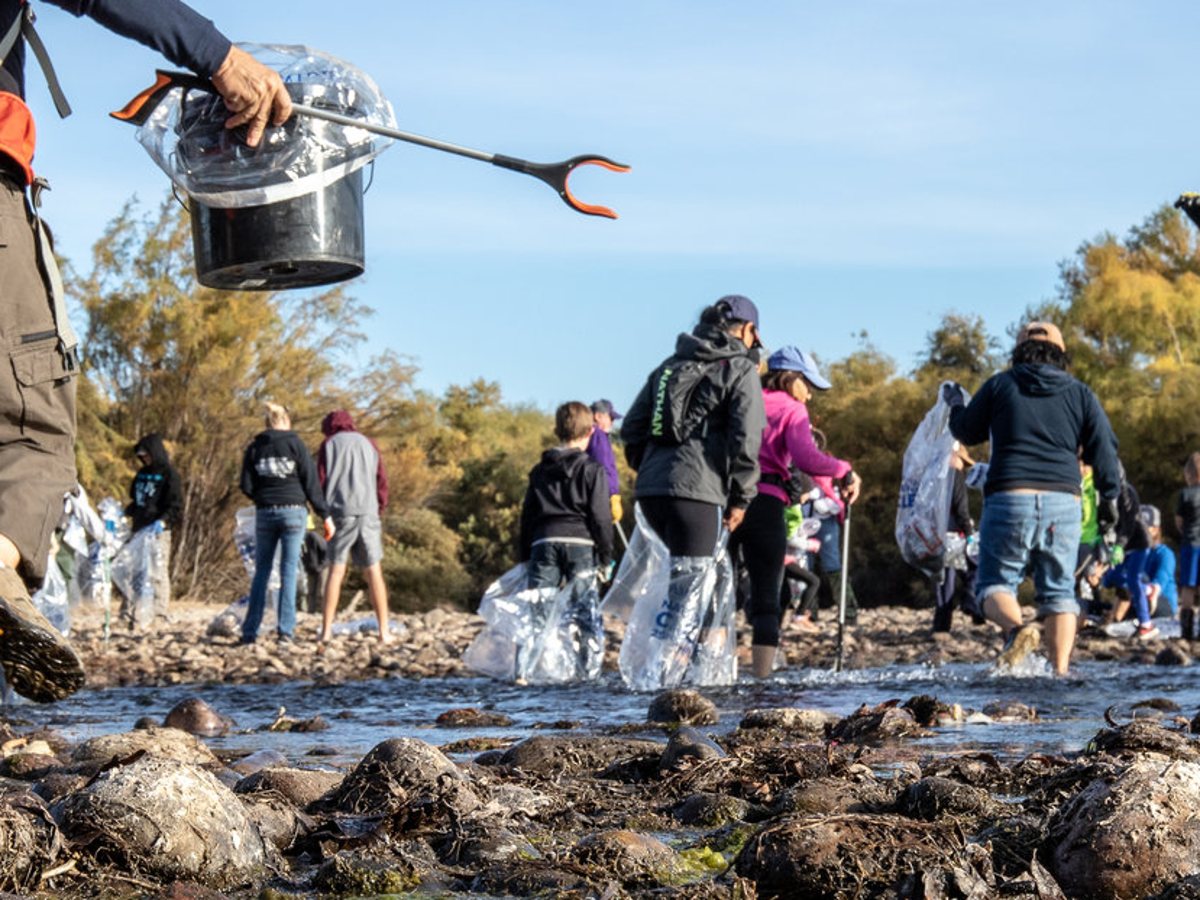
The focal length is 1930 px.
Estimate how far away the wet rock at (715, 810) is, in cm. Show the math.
Edge pixels: (672, 810), (748, 810)
Physical size ≈ 17.6 cm
Size in the image = 748 - 672 = 76 px
Depth = focal length * physical size / size in the image = 1930 * 17.6 / 76 = 446.9 cm
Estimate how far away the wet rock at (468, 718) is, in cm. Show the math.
Edge pixels: (433, 721), (513, 722)
Physical size ≈ 34.3 cm
Size in the image = sqrt((513 - 433)^2 + (722 - 721)^2) = 80 px
Depth = focal length * physical size / size in the image = 1930 * 34.3 / 80 = 827.5 cm
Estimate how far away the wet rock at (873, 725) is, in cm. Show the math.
Edge pixels: (827, 736), (914, 718)
Physical size ≈ 30.4 cm
Size in the image = sqrt((914 - 827)^2 + (736 - 718)^2) = 89 px
Depth = focal length * physical size / size in the image = 1930 * 30.4 / 89 = 659.2 cm
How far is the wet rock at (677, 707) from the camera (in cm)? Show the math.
Edge pixels: (646, 713), (718, 716)
Physical size ≈ 29.0 cm
Size in the image = sqrt((718 - 646)^2 + (716 - 713)^2) = 72 px
Depth = focal length * physical size / size in the image = 1930 * 29.0 / 72 = 777.4 cm
